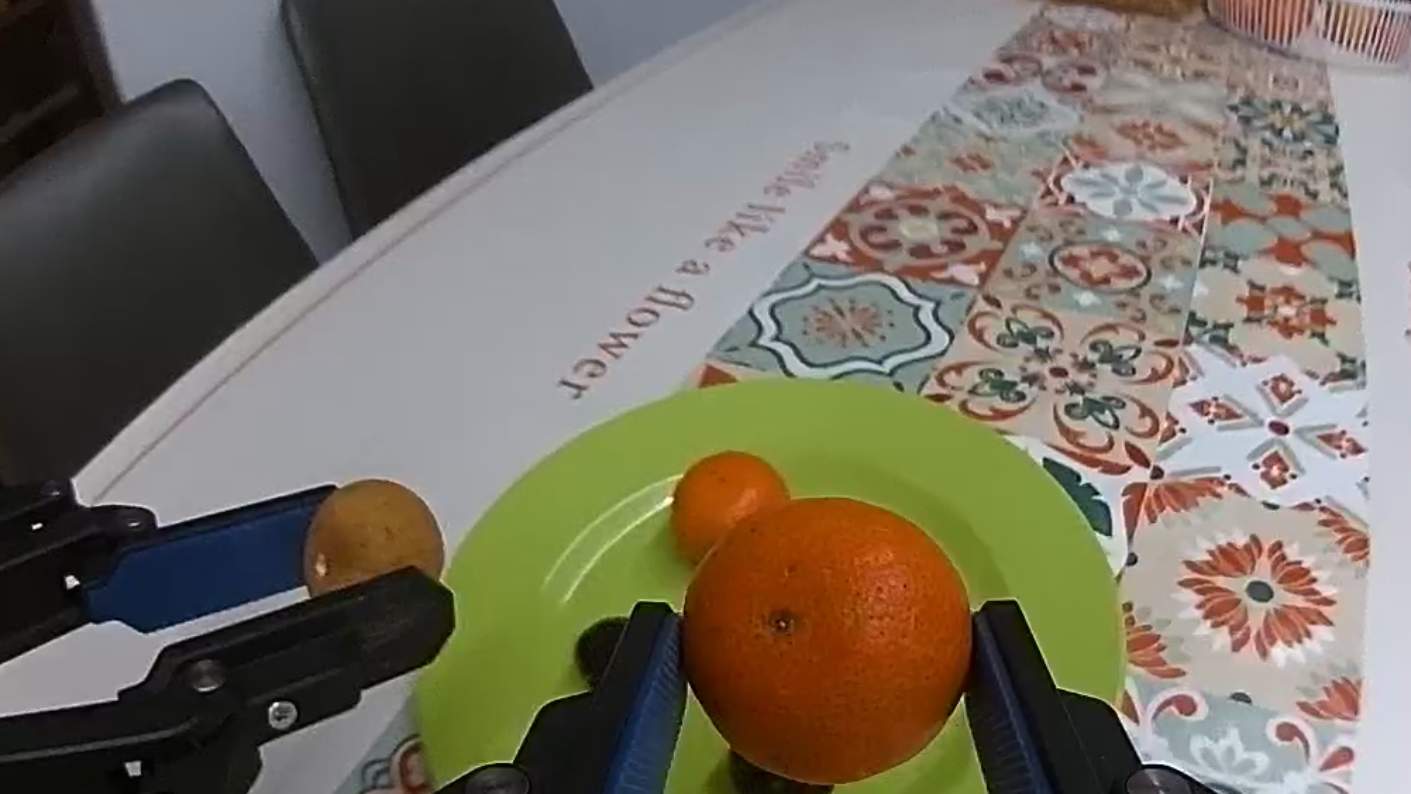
- estimated width of the small orange fruit near (x=823, y=629) (cm): 3.7
- distance from camera to the small orange fruit near (x=823, y=629) (cm): 10.2
